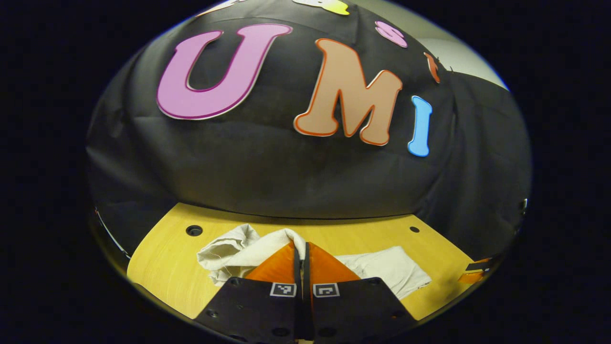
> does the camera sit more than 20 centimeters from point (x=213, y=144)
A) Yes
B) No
A) Yes
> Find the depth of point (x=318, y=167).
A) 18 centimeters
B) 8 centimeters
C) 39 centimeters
C) 39 centimeters
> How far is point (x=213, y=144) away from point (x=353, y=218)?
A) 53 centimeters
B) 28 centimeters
A) 53 centimeters
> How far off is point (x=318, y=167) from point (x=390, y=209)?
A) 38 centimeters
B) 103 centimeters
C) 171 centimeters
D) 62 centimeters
A) 38 centimeters
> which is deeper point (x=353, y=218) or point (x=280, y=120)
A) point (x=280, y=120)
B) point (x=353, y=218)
B) point (x=353, y=218)
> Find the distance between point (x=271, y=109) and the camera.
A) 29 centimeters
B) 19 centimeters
A) 29 centimeters
